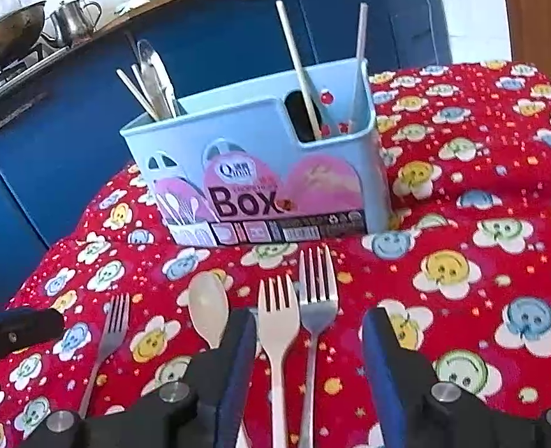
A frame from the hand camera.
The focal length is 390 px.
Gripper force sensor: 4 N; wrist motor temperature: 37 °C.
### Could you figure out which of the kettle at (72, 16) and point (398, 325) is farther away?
The kettle at (72, 16).

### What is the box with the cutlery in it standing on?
A flowered tablecloth

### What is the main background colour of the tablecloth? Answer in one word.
Red

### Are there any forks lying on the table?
Yes, there are forks lying on the table.

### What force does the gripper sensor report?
The gripper force sensor reports 4 N.

